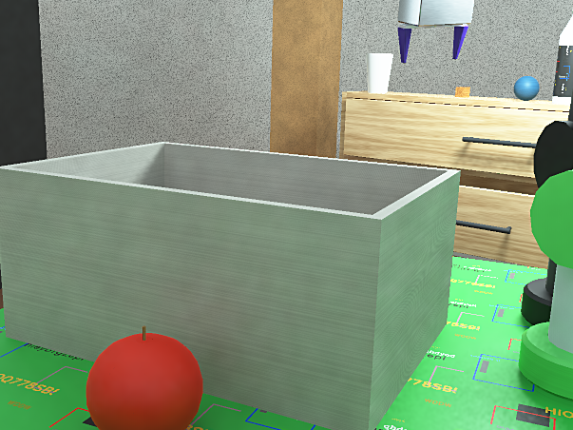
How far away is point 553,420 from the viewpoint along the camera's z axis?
52.4 centimetres

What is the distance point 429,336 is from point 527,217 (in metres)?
0.789

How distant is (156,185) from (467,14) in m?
0.618

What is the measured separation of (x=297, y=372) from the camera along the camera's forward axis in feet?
1.663

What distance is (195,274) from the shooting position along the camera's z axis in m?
0.533

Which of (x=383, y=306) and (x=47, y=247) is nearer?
(x=383, y=306)

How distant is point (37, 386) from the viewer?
55.6 centimetres

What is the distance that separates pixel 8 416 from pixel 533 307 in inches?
20.82

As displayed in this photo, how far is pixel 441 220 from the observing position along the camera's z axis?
0.626 metres

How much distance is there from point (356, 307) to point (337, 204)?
27.6cm

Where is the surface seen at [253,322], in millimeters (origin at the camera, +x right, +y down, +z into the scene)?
(-26, 85, 517)

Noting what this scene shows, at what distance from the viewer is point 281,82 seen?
2.030m

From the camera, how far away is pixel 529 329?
2.024ft

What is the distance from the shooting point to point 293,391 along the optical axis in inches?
20.16

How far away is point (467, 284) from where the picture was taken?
33.40 inches

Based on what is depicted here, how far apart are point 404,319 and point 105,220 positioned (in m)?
0.268

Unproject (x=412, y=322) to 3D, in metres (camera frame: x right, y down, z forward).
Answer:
(0.111, 0.094, 0.573)

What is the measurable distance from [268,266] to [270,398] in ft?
0.358

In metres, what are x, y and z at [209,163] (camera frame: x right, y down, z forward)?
(-0.094, -0.064, 0.804)
